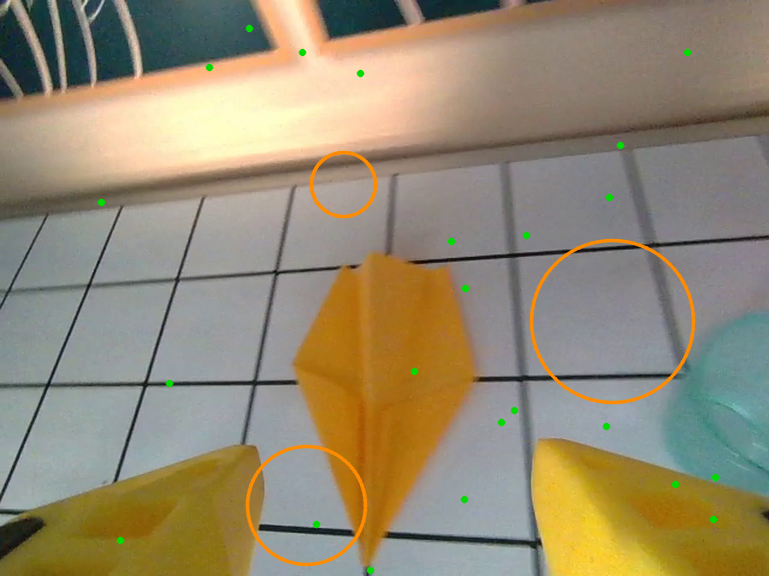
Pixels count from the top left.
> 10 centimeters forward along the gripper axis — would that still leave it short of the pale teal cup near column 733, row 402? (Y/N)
Y.
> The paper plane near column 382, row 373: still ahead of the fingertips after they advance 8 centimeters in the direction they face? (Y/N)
Y.
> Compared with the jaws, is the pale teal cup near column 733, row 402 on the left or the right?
Right.
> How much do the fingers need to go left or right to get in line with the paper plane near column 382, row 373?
Left by 0.4 centimeters.
